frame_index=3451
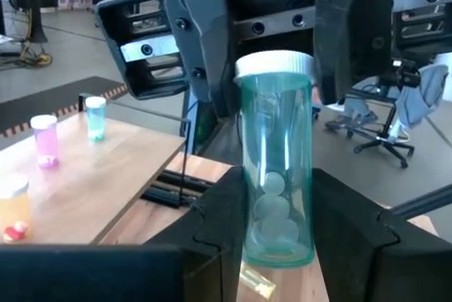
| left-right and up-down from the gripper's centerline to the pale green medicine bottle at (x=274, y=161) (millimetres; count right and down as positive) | [-3, -13] |
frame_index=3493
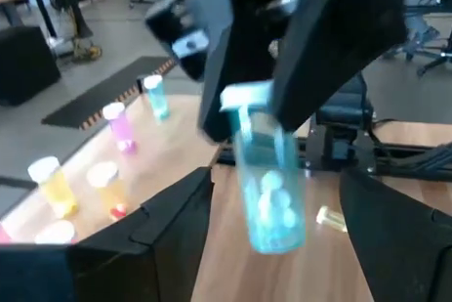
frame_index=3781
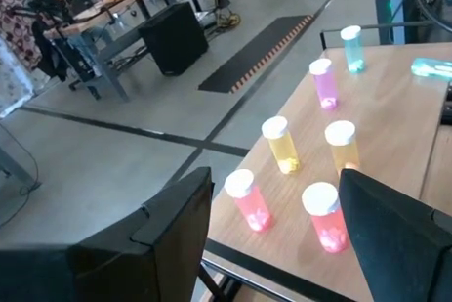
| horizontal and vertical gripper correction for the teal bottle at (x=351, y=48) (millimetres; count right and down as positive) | [+127, -10] |
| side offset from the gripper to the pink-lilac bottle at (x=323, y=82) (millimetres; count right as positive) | +76 |
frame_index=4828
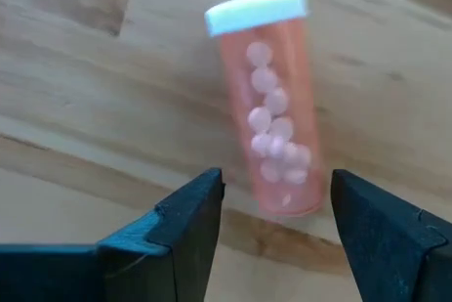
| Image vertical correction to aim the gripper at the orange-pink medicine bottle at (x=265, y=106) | up |
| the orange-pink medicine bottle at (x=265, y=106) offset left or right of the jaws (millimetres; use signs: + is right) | -6 |
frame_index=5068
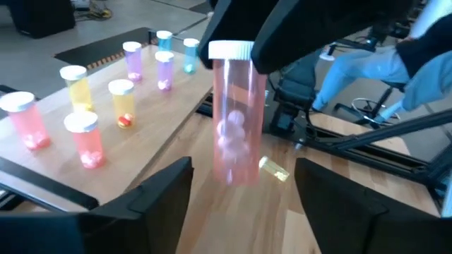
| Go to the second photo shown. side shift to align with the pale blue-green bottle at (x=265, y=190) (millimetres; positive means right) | -6 |
